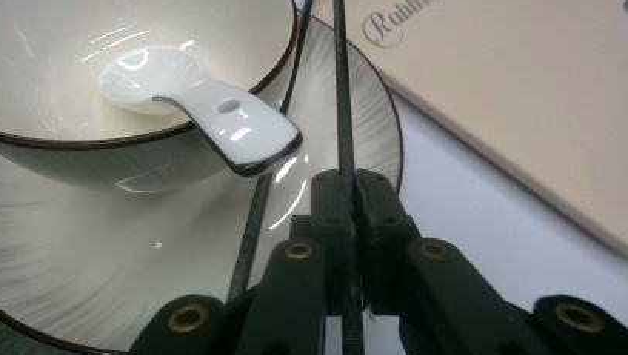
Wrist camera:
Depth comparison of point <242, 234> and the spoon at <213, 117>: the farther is point <242, 234>.
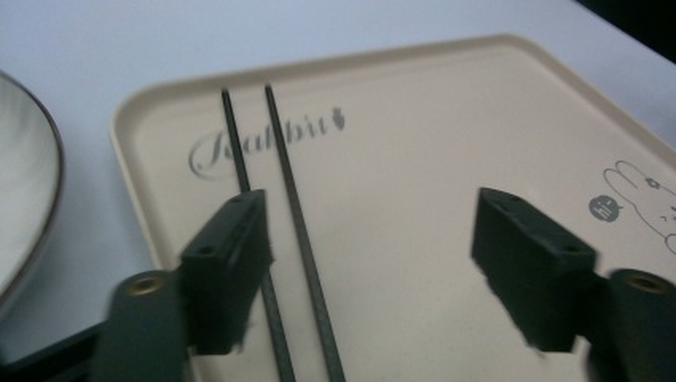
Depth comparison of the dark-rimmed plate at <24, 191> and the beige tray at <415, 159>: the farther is the beige tray.
